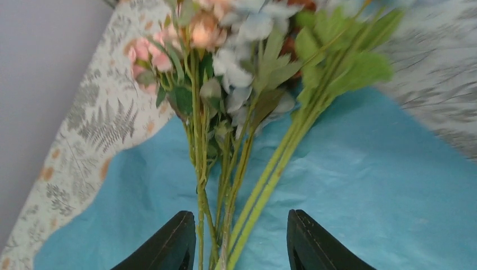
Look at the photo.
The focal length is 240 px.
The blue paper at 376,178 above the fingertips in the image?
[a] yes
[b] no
[a]

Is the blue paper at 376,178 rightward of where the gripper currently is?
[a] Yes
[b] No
[a]

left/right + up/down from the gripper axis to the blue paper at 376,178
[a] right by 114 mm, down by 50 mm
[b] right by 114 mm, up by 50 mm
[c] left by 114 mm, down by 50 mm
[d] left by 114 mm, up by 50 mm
[a]

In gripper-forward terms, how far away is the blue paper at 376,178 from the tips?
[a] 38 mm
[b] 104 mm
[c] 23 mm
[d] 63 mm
[b]

